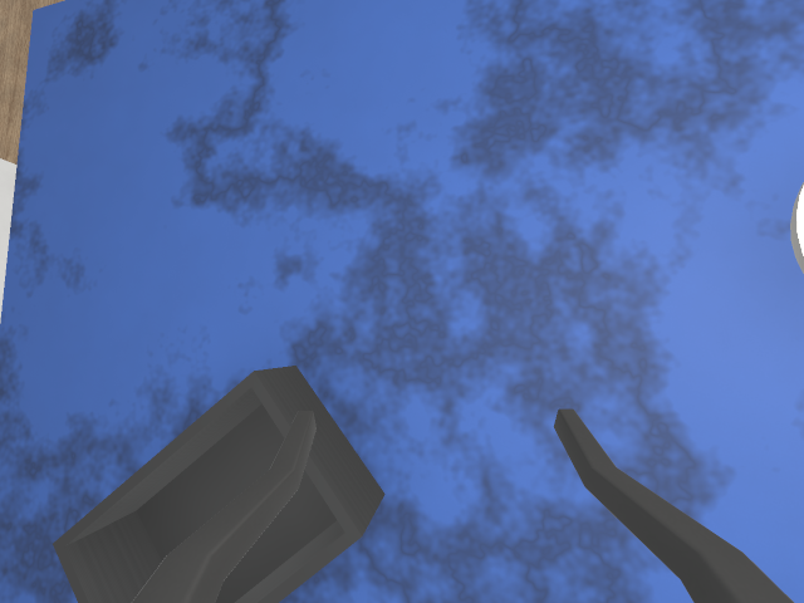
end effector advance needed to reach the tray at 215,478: 3.6 centimetres
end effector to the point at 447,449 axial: 3.1 centimetres
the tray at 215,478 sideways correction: Left 11.4 centimetres
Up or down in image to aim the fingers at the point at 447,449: Down
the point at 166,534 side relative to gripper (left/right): Left
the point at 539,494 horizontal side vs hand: Right
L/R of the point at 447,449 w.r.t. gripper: Right
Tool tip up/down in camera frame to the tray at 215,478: Down
